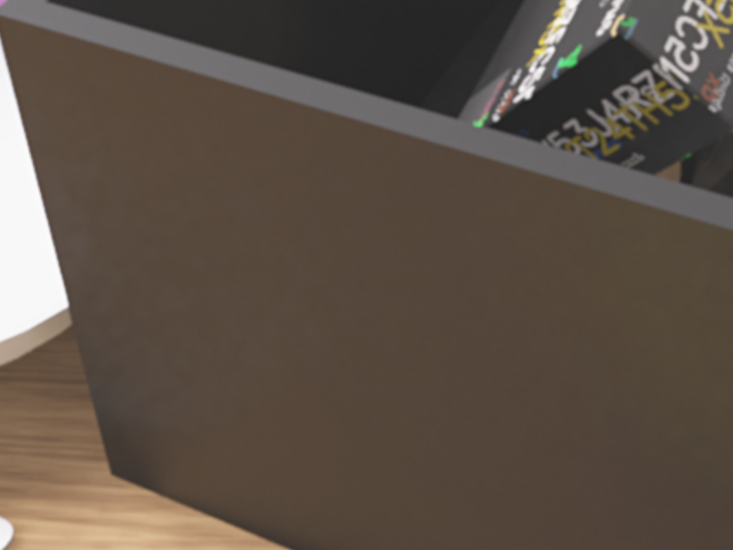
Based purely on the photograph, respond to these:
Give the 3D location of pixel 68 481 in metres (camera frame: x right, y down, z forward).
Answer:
(-0.091, 0.063, 0.439)

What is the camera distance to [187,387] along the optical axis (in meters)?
0.386

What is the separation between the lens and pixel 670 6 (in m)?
0.341

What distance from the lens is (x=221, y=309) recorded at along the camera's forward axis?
35.4cm

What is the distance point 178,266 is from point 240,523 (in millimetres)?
103

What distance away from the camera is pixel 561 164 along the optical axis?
0.905 feet

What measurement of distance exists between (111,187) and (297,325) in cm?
5.6

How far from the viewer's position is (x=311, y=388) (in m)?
0.359

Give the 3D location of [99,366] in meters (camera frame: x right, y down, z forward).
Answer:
(-0.075, 0.026, 0.401)

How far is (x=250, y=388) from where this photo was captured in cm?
37.2

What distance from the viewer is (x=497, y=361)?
318 mm

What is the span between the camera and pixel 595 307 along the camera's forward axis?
0.292 m

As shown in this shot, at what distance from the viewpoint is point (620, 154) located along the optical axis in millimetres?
365

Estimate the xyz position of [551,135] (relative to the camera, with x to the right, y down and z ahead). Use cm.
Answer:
(4.8, -3.6, 37.1)
